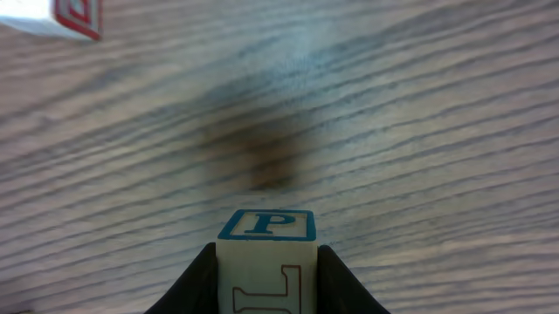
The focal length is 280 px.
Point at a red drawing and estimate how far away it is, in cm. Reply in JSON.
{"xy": [295, 293], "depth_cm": 7.9}
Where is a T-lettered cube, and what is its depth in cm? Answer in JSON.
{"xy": [266, 249], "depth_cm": 7.9}
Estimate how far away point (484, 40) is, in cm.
13.7
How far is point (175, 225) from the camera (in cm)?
14.6
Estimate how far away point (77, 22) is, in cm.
11.7
